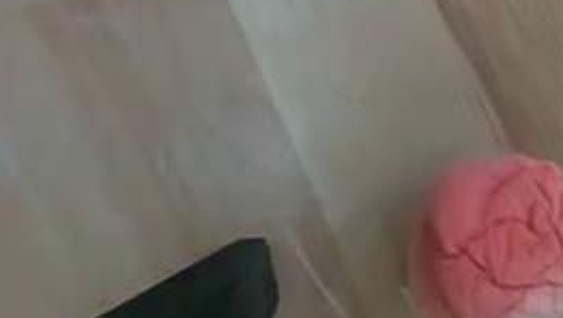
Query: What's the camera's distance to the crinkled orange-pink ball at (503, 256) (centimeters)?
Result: 9.2cm.
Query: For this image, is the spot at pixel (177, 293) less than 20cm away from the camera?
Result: Yes
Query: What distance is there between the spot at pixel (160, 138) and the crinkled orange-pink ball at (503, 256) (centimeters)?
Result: Estimated: 5.7cm.
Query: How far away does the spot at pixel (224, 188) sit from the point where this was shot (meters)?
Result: The camera is 0.115m from the spot at pixel (224, 188).
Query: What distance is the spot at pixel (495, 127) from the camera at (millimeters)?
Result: Close to 109mm.
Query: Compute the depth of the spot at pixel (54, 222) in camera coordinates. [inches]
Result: I'd estimate 4.7in.
